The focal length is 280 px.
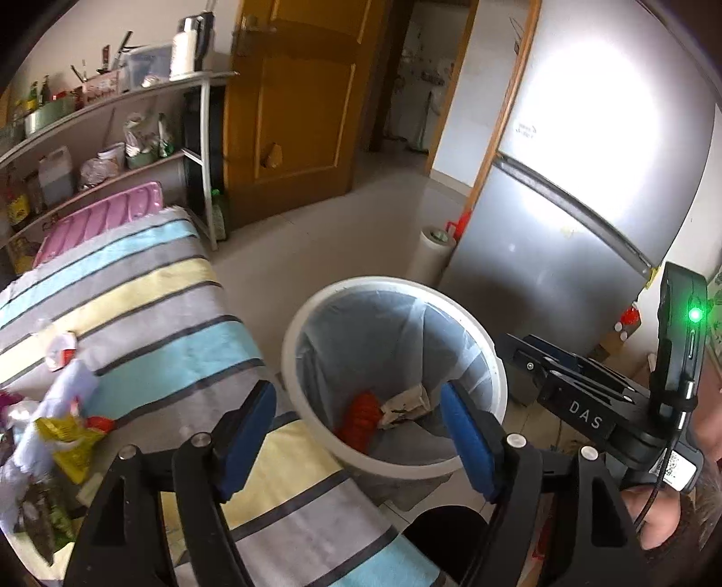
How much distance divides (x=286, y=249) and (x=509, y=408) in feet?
3.441

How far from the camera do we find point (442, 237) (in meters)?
0.969

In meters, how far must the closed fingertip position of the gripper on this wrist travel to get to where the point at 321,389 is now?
0.242

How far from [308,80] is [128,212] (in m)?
0.912

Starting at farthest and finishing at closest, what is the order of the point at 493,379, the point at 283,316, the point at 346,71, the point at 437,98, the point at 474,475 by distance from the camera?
the point at 437,98
the point at 346,71
the point at 283,316
the point at 493,379
the point at 474,475

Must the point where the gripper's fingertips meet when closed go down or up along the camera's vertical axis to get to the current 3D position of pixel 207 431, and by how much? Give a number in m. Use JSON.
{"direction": "down", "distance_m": 0.044}

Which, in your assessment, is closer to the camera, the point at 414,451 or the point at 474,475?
the point at 474,475

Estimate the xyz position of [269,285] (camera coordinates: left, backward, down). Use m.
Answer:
(0.316, -0.971, -0.091)

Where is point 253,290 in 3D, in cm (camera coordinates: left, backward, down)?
(36.6, -94.0, -7.1)

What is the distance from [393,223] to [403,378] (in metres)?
1.221

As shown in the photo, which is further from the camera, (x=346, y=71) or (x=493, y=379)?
(x=346, y=71)

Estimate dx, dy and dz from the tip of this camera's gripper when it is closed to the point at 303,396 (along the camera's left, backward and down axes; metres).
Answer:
(0.045, -0.094, 0.038)

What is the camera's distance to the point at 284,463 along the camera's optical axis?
0.489ft

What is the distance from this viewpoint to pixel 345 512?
0.442 ft

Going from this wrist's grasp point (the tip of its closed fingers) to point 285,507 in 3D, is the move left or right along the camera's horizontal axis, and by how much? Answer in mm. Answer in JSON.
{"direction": "left", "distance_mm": 41}

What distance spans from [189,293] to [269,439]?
0.513ft

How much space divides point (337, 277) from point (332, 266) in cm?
6.7

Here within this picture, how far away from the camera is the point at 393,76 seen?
6.651 feet

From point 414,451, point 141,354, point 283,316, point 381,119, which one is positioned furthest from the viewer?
point 381,119

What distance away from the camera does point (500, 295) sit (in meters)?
0.670

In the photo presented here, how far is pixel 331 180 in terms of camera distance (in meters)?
1.436

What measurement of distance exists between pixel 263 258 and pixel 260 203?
32.9 cm

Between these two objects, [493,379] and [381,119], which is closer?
[493,379]

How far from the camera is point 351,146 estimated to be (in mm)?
1374

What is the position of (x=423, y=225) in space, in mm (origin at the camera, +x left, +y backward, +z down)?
(-390, -1551, -503)

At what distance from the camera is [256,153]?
1.001 m

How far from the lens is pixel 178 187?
3.383 feet
